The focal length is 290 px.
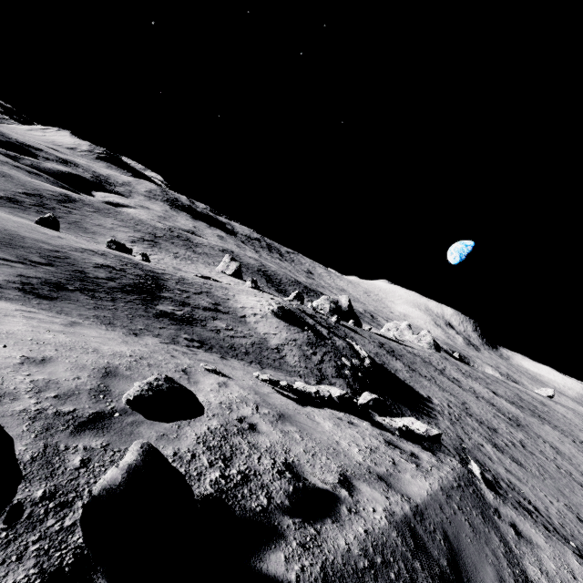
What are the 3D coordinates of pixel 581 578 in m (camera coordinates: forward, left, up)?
(5.44, -5.42, -5.36)

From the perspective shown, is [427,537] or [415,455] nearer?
[427,537]

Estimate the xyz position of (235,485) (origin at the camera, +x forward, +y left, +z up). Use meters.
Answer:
(4.01, 0.77, -2.66)

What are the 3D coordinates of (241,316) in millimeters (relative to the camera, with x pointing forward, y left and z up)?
(25188, 4290, -2165)

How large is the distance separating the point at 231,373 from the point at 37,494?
23.1ft

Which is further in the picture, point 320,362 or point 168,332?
point 320,362

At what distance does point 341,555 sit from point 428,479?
144 inches

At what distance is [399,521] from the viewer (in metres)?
4.58

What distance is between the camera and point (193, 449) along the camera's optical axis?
14.8 feet

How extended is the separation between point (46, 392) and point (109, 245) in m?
42.4

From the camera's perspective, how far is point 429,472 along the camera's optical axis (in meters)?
6.52

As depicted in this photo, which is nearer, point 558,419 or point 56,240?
point 56,240

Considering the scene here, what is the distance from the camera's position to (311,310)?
54.3 meters

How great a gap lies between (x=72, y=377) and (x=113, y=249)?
41624 mm

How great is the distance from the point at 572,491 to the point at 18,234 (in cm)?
4839

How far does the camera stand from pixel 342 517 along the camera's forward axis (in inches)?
162

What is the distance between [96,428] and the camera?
4094mm

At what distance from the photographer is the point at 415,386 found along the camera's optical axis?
3825cm

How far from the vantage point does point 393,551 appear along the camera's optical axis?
3.97 meters

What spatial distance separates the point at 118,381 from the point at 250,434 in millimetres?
2773

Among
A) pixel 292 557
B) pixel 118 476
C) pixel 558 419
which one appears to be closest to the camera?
pixel 118 476

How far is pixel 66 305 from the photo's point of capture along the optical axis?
10383mm

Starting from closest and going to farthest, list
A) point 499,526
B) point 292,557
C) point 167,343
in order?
1. point 292,557
2. point 499,526
3. point 167,343
